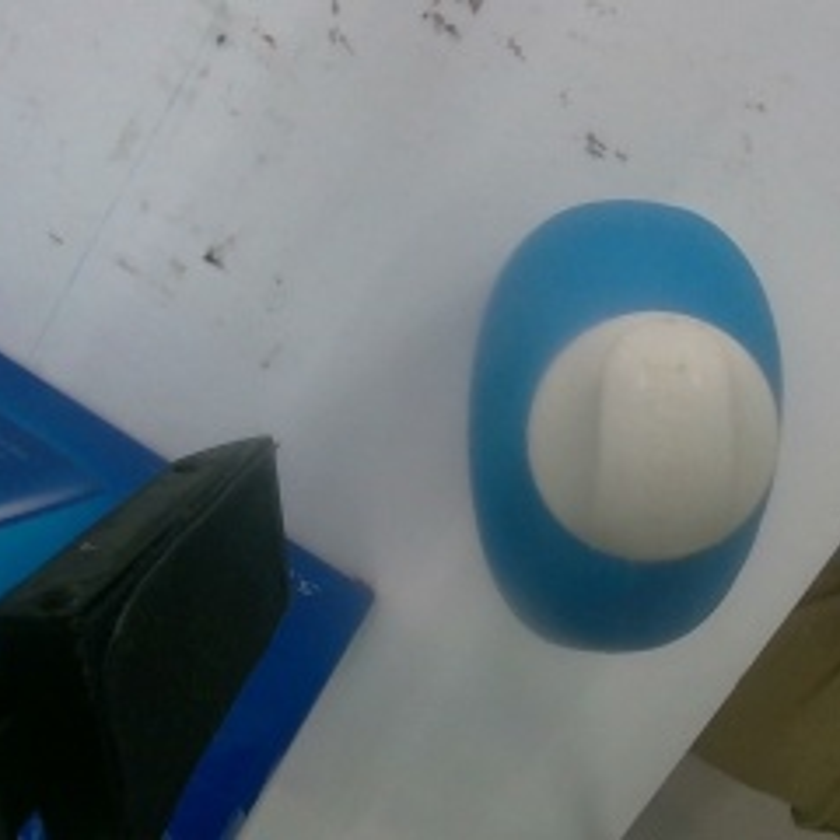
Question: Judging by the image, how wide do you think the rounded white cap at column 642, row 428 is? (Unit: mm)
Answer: about 32 mm

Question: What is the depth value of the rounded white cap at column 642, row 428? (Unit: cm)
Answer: about 9.0 cm

